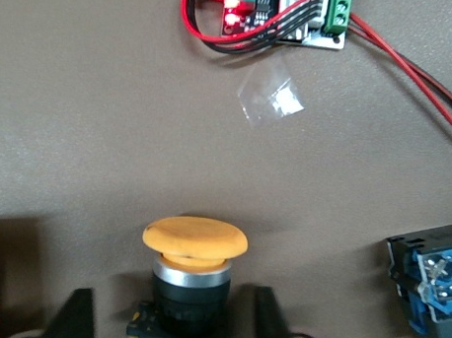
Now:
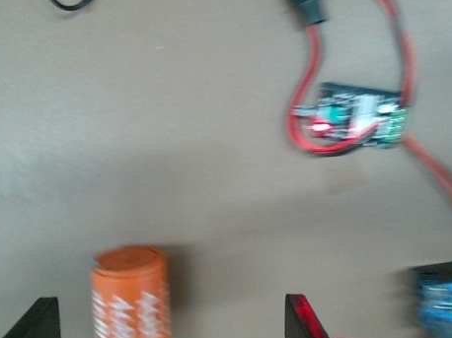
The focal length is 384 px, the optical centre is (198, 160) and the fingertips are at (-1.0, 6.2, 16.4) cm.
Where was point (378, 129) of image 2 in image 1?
[317, 9]
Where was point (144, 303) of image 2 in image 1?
out of view
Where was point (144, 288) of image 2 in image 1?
out of view
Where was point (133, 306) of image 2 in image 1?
out of view
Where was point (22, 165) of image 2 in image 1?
out of view
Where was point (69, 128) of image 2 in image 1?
out of view
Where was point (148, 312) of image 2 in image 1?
out of view
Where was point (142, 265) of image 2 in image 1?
out of view
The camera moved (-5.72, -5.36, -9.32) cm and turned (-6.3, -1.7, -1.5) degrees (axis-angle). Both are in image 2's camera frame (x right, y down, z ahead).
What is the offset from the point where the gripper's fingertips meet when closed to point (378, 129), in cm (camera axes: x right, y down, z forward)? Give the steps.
Match in image 1: (317, 9)
Lens distortion: small
Without the rotation = (317, 9) rotated by (6.3, 1.7, 1.5) degrees = (341, -40)
Shift in y = -40 - 129 = -169 px
Pixels from centre = -40 - 160 = -200 px
Depth = (focal length × move down - pixels from centre × move ahead) / shift = (384 × (-5.36) - (-200) × (-9.32)) / (-169) = (-2058.24 - 1864) / (-169) = -3922.24 / (-169) = 23.2 cm
Right of the camera = (x - centre x) × depth / focal length = (378 - 198) × 23.2 / 384 = 10.9 cm
Down from the camera = (y - centre y) × depth / focal length = (129 - 160) × 23.2 / 384 = -1.9 cm
From the fingertips = (right, down, depth) - fingertips = (10.9, -1.9, 23.2) - (-1.0, 6.2, 16.4) = (11.9, -8.1, 6.8) cm
Between the fingers? no
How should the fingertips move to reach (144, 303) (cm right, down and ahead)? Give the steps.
Match in image 1: out of view, so can't triangulate
Depth ≈ 22.9 cm
Right of the camera = (x - centre x) × depth / focal length = (144 - 198) × 22.9 / 384 = -3.2 cm
Down from the camera = (y - centre y) × depth / focal length = (303 - 160) × 22.9 / 384 = 8.5 cm
From the fingertips = (right, down, depth) - fingertips = (-3.2, 8.5, 22.9) - (-1.0, 6.2, 16.4) = (-2.2, 2.3, 6.5) cm
Between the fingers? no
